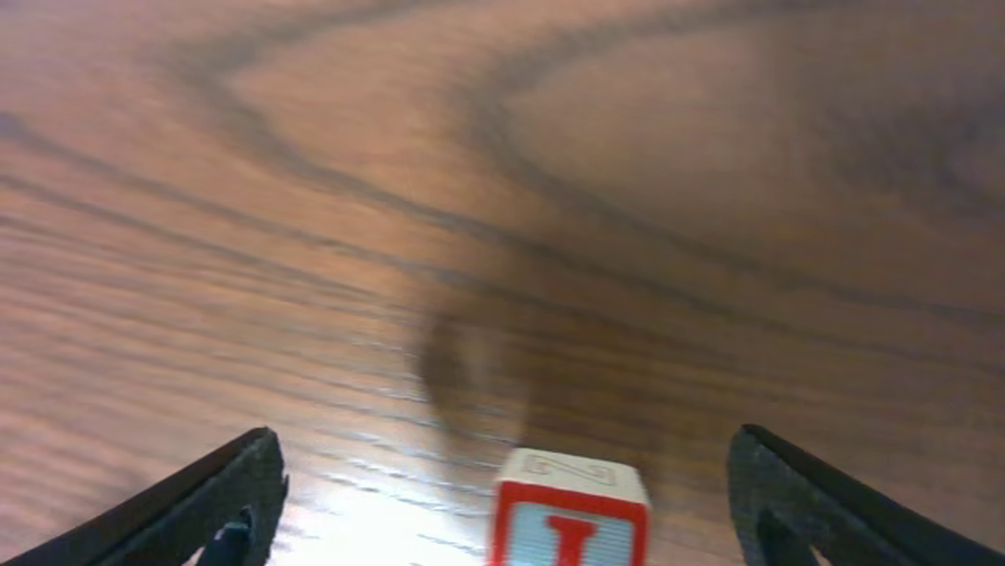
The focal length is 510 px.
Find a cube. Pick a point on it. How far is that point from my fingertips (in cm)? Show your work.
Where the fingertips would meet: at (496, 468), depth ≈ 9.5 cm
Cube: at (570, 519), depth ≈ 9.3 cm
Ahead = object depth − fingertip depth = 9.3 − 9.5 = -0.2 cm
Right of the fingertips ≈ 1.4 cm
Down from the fingertips ≈ 0.9 cm
Distance = √(ahead² + right² + down²) = √((-0.2)² + 1.4² + 0.9²) = 1.7 cm
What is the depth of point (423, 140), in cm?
14.0
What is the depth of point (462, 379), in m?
0.130
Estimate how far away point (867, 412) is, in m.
0.115
